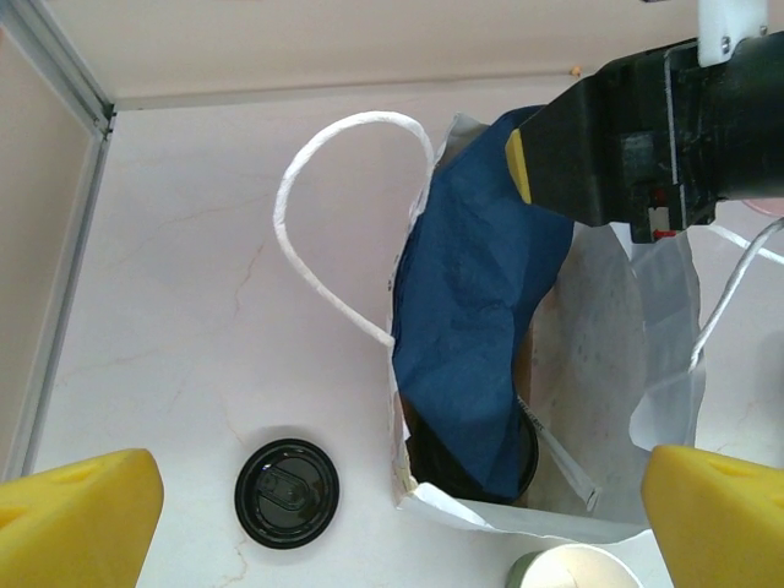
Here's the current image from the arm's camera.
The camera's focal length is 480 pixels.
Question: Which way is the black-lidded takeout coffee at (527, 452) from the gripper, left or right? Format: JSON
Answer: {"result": "right"}

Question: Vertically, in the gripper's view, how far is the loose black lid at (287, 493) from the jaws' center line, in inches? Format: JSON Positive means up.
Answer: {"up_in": -10.8}

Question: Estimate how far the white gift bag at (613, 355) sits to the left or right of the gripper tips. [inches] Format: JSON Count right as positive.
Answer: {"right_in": 5.3}

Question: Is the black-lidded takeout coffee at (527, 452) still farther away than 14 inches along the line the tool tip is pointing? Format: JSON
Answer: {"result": false}

